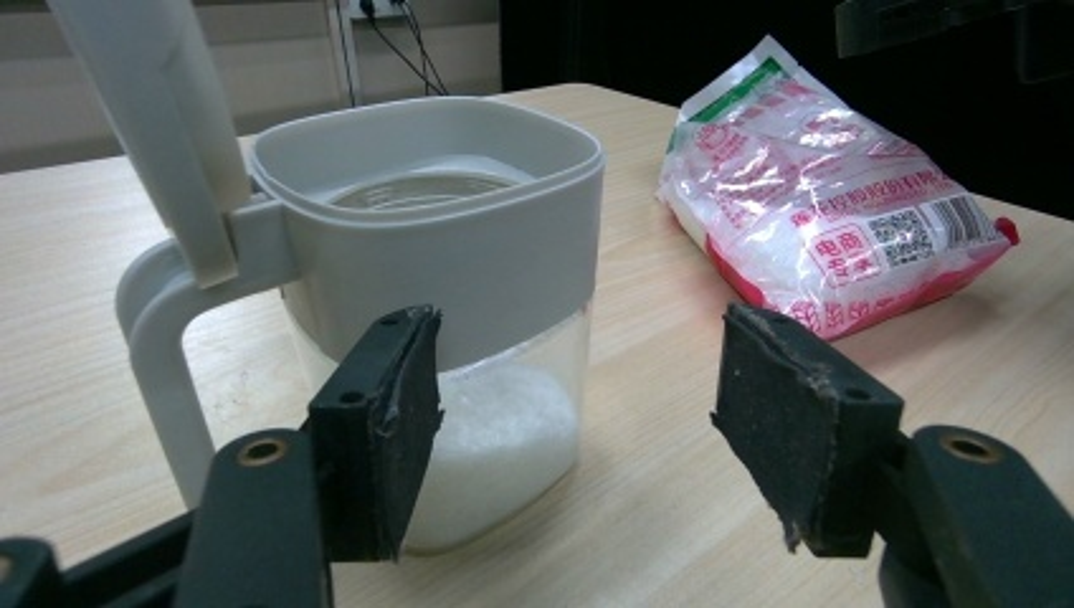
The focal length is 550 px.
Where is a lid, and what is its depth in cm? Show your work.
Pixel: (135, 39)
Opposite edges: (125, 146), (224, 94)
Span in the image = sqrt((224 - 125)^2 + (146 - 94)^2) = 112 px
Real span ≈ 1.3 cm
Distance from the camera = focal length * real span / span in the image = 550 * 1.3 / 112 = 6.4 cm
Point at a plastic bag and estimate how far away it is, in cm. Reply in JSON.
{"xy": [837, 229], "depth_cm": 22.9}
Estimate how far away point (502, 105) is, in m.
0.156
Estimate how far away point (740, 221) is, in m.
0.262
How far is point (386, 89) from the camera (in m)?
1.519
